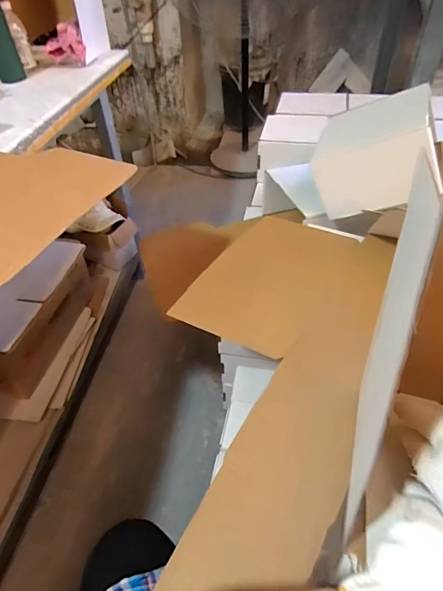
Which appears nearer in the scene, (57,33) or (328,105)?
(57,33)

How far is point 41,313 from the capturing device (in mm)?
1021

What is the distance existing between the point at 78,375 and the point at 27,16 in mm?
1010

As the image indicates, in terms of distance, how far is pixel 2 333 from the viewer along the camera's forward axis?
101.1 centimetres

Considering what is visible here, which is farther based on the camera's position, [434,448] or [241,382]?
[241,382]

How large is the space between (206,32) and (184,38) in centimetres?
15.8

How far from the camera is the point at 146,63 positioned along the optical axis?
7.882ft

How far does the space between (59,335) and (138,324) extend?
0.847 ft

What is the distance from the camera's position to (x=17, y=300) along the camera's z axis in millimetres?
1044

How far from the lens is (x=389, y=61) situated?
2309 millimetres

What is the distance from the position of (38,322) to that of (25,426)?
0.272 m

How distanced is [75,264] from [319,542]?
3.189 ft

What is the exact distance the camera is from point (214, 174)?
230.2 centimetres

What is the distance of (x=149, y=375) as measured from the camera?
1316mm

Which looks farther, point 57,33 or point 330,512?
point 57,33

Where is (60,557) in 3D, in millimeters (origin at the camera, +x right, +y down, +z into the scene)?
(-394, 641, 981)

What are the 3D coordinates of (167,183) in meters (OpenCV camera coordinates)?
(-0.312, -0.649, 2.293)

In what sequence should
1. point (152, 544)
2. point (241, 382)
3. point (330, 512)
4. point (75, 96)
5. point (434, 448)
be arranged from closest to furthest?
point (434, 448) → point (330, 512) → point (152, 544) → point (241, 382) → point (75, 96)

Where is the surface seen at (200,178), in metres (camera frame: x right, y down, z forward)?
(-0.122, -0.677, 2.287)

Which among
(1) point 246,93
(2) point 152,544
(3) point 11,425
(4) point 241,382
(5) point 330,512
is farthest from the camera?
(1) point 246,93

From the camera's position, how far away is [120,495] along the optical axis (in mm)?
1092

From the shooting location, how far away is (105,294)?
137.0cm

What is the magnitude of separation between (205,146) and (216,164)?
0.332 meters
